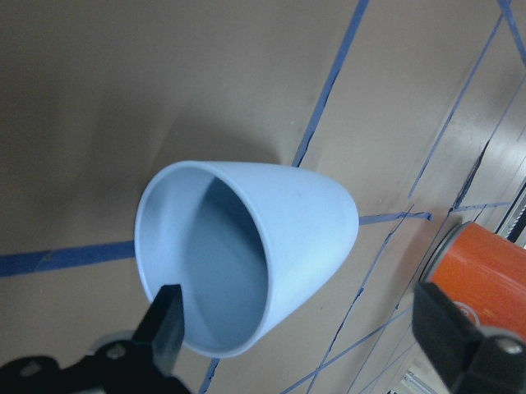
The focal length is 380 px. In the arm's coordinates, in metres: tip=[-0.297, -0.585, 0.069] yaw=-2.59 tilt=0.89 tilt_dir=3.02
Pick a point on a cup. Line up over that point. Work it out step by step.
Cup: pixel (251, 237)
Spot straight below the gripper: (295, 287)
Gap right in the picture ≈ 0.027 m, after correcting for the viewing angle (in raw pixels, the point is left of the landing spot)
Gap up in the picture ≈ -0.036 m, after correcting for the viewing angle (in raw pixels, the point is above the landing spot)
Picture right, in the arm's axes = (cos(yaw), sin(yaw)) = (cos(-2.59), sin(-2.59)) = (-0.852, -0.524)
Picture up, in the arm's axes = (-sin(yaw), cos(yaw)) = (0.524, -0.852)
Move = gap right × picture right + gap up × picture up = 0.027 × (-0.852, -0.524) + (-0.036) × (0.524, -0.852) = (-0.042, 0.017) m
Goal = tip + move = (-0.297, -0.585) + (-0.042, 0.017) = (-0.339, -0.568) m
Distance to move = √((-0.042)² + 0.017²) = 0.045 m
Lined up to begin with (within 0.02 m)? 0.045 ≥ 0.02, so no
